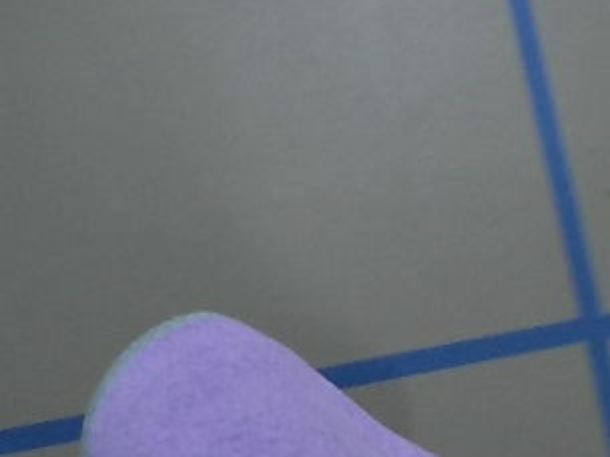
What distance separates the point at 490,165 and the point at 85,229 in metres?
0.177

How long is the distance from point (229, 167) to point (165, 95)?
0.044 metres

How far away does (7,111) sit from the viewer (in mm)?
411

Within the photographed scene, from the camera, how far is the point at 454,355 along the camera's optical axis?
0.387 m

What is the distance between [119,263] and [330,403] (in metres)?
0.144

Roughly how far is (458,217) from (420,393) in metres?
0.077

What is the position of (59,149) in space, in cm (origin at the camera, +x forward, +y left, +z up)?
(40.7, 10.6, 3.5)

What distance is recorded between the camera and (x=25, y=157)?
0.407 metres

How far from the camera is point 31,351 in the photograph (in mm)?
391

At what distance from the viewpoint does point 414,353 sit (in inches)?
15.26

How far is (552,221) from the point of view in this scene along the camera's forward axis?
0.398 metres

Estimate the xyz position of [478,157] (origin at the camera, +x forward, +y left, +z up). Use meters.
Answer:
(0.404, -0.076, 0.031)

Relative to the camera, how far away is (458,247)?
396mm

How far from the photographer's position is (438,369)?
386mm

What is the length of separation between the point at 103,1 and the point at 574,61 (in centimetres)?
21.6

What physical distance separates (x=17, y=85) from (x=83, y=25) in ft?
0.130

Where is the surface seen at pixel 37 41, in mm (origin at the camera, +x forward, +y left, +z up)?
(417, 119, 84)

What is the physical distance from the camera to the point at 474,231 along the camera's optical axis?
1.304 ft
